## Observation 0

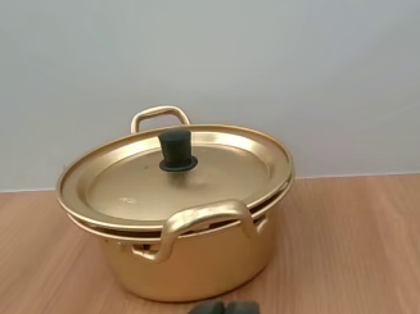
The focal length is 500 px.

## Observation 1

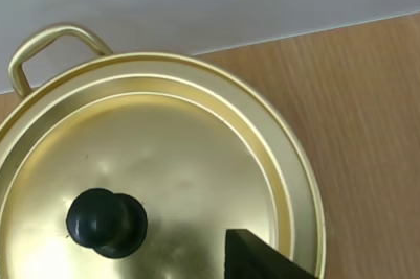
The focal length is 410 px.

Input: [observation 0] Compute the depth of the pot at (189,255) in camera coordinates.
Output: approx. 31.8 cm
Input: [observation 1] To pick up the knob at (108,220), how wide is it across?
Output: approx. 2.5 cm
